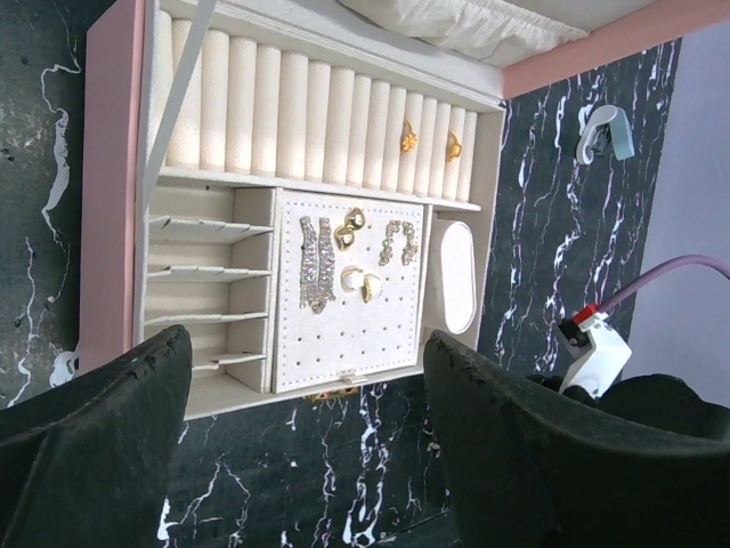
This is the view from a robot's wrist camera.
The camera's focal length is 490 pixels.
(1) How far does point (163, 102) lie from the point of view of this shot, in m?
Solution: Approximately 0.186 m.
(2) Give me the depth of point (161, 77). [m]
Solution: Approximately 0.183 m.
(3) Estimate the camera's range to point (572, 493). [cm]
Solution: Approximately 6.7 cm.
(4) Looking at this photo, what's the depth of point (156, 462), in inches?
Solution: Approximately 4.4 in.
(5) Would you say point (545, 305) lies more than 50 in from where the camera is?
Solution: No.
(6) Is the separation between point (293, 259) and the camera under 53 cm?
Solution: Yes.
